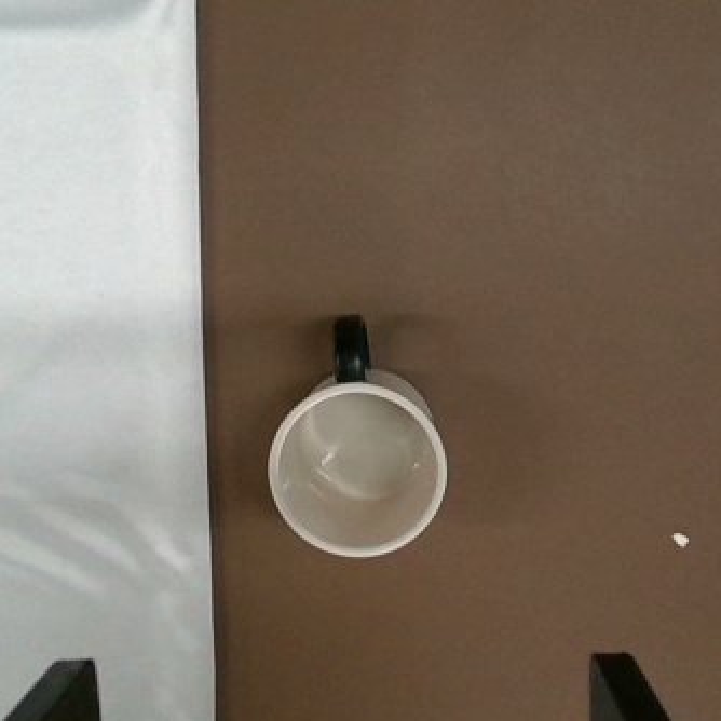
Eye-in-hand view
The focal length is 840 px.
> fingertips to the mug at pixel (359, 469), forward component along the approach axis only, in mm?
~370 millimeters
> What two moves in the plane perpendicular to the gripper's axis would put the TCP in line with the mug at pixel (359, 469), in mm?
13 millimeters to the left, then 50 millimeters down
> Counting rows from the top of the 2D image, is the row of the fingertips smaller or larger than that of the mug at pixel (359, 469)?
larger
